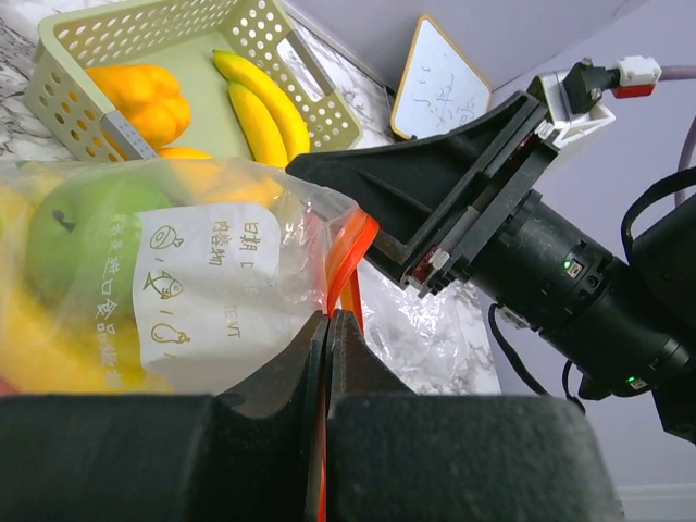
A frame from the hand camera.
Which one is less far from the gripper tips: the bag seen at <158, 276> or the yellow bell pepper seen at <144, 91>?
the bag
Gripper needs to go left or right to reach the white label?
left
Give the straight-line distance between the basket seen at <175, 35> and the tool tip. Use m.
0.408 metres
